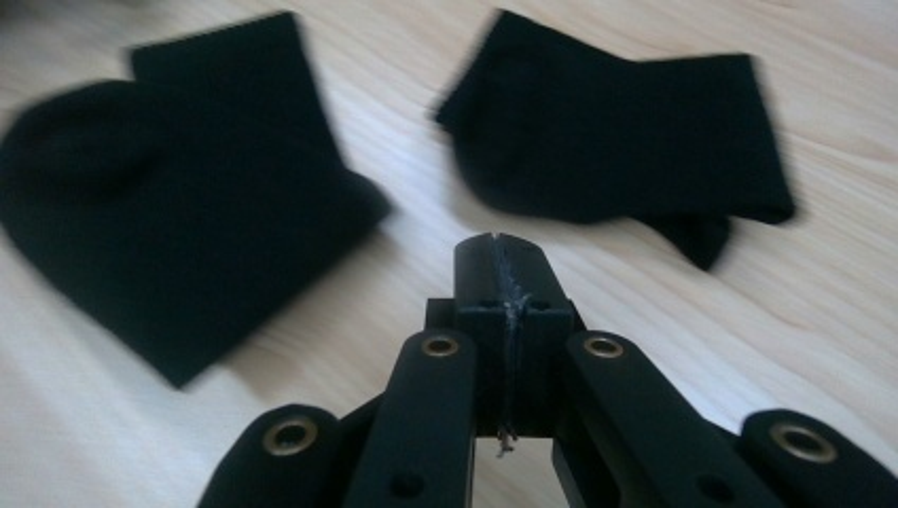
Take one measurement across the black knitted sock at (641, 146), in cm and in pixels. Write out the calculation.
Real size ≈ 12.4 cm
Edge pixels: (440, 111), (780, 171)
Size in pixels = √((780 - 440)² + (171 - 111)²) = 345 px
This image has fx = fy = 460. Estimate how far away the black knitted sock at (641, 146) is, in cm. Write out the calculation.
Distance = focal length · real size / size in pixels = 460 · 12.4 / 345 = 16.5 cm
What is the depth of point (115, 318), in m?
0.143
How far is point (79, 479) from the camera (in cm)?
13.2
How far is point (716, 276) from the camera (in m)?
0.164
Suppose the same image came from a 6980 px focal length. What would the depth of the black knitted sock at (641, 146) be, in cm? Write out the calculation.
Distance = focal length · real size / size in pixels = 6980 · 12.4 / 345 = 250.9 cm
